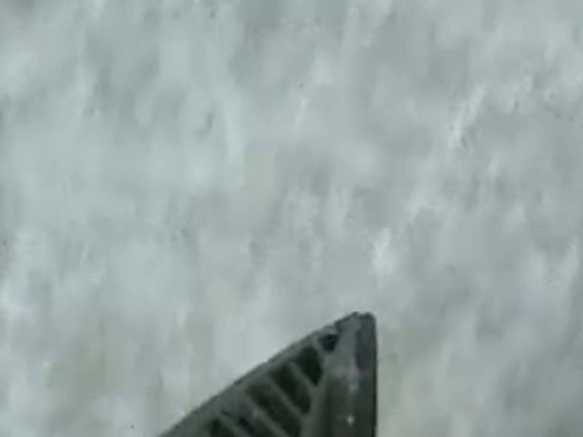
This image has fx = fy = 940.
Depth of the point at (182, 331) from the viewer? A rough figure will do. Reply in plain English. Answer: Along the camera's viewing axis, the point at (182, 331) is 0.16 meters out.
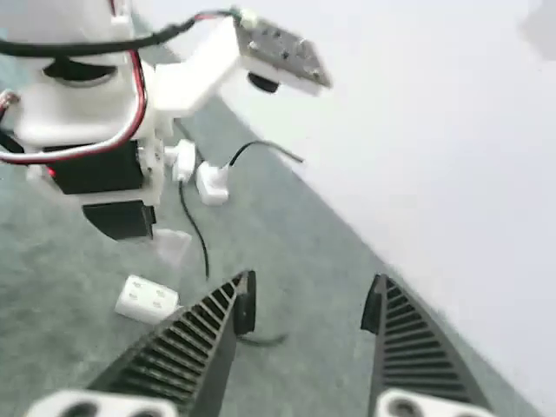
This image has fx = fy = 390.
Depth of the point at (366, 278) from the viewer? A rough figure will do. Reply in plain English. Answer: Along the camera's viewing axis, the point at (366, 278) is 0.55 meters out.
